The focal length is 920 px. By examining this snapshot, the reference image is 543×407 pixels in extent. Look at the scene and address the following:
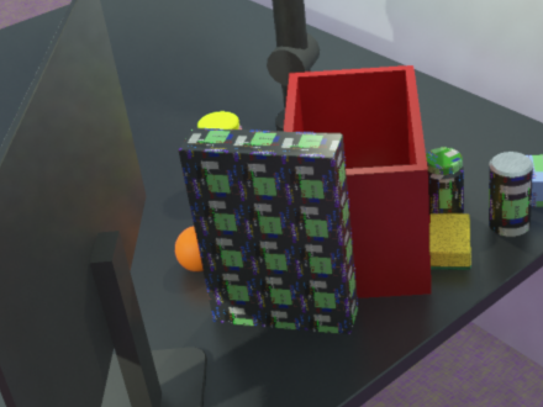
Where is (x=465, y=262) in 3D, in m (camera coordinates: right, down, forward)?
(0.290, 0.088, 1.361)

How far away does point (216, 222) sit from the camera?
1.234 m

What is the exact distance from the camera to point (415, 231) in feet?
4.175

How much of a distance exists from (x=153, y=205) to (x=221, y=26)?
0.715 meters

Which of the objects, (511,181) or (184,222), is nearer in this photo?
(511,181)

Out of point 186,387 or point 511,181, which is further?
point 511,181

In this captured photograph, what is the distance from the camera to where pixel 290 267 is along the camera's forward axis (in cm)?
124.6

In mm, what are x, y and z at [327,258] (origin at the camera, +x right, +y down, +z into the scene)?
(74, 73, 1219)

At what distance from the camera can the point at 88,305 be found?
1026 millimetres

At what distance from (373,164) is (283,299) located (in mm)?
368

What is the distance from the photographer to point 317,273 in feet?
4.067

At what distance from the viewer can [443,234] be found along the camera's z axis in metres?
1.390

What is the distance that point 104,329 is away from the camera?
3.551ft

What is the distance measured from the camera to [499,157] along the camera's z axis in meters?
1.386

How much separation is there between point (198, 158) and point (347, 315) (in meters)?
0.304

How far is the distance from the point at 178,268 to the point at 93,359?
440mm
